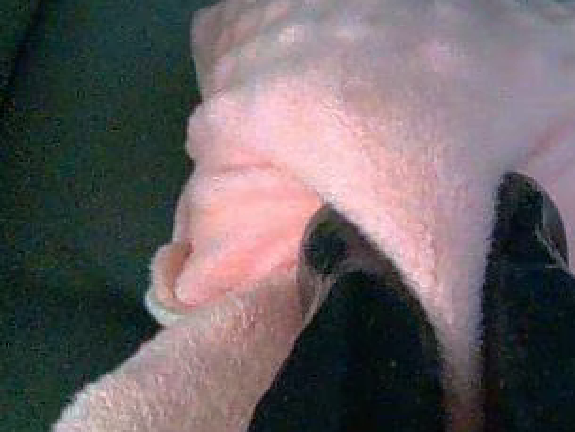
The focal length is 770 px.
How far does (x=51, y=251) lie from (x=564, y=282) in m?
0.214

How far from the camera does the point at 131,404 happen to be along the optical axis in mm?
88

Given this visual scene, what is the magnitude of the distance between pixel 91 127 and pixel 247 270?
176 millimetres

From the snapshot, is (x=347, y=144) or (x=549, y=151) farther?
(x=549, y=151)

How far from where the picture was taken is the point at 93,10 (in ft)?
0.958

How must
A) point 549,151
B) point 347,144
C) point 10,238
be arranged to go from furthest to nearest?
point 10,238, point 549,151, point 347,144

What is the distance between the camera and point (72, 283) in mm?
254

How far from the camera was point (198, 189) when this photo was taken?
134 millimetres

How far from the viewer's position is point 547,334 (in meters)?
0.064

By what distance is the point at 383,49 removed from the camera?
0.112 metres

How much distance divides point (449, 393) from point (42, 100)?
239 mm

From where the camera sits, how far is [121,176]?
0.266m

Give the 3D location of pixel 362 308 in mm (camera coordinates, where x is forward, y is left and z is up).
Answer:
(68, -7, -8)

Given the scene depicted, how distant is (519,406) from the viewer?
6.0 cm

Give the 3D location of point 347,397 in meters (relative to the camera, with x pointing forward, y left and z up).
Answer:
(0.062, -0.005, -0.014)

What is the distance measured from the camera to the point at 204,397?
87 millimetres

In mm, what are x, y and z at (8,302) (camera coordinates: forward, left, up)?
(252, 86, -27)

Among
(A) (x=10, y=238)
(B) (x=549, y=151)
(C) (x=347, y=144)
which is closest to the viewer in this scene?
(C) (x=347, y=144)
